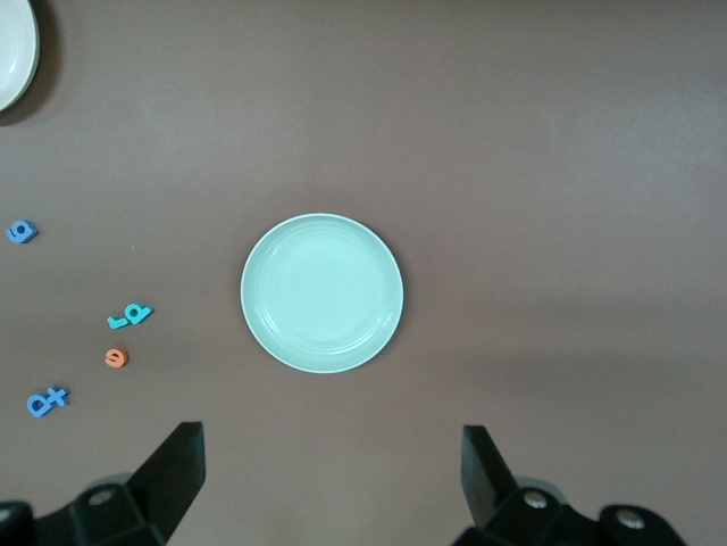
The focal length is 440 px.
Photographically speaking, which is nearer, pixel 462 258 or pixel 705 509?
pixel 462 258

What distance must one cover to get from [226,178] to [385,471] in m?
0.438

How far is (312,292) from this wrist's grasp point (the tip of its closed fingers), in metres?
0.395

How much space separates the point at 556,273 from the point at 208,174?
0.445 metres

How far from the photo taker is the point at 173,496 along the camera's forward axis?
12.6 centimetres

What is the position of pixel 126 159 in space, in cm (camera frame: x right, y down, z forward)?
(-29.9, -14.4, 54.5)

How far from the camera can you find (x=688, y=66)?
1.605 ft

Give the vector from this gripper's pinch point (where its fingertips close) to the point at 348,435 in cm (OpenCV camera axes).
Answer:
(-1.4, 15.5, 42.6)

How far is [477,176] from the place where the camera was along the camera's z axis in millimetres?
523

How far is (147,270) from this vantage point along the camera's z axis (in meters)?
0.568

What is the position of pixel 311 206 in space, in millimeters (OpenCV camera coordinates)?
(-67, -84, 540)

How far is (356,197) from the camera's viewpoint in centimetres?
53.5

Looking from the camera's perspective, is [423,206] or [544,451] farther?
[544,451]

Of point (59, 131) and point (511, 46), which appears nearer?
point (511, 46)

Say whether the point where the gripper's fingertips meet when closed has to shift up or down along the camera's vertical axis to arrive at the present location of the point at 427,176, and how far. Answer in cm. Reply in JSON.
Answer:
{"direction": "up", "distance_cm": 17.7}

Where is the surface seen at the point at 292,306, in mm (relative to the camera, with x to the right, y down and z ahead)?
(-93, 40, 557)

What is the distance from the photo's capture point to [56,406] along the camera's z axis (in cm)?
61.0

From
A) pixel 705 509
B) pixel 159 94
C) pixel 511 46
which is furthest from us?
pixel 705 509

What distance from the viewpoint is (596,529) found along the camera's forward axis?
3.92 inches

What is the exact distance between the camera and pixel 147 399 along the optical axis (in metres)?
0.600

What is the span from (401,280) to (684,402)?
0.395m

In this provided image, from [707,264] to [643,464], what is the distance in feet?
0.883

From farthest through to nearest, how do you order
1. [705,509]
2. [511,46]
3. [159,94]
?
[705,509] > [159,94] > [511,46]

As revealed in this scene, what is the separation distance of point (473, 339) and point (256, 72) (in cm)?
41.9

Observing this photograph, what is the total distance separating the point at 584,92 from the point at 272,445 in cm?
59.1

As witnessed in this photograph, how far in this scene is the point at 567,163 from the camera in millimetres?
514

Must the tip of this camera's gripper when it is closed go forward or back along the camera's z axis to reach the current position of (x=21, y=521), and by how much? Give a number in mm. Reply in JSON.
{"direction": "back", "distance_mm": 63}
